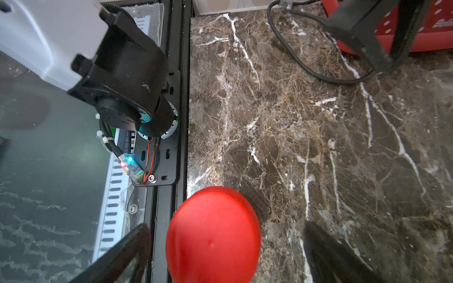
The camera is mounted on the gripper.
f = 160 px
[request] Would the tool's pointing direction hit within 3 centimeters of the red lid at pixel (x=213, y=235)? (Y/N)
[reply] Y
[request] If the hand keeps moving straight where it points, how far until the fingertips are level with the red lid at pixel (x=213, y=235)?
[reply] 5 millimeters
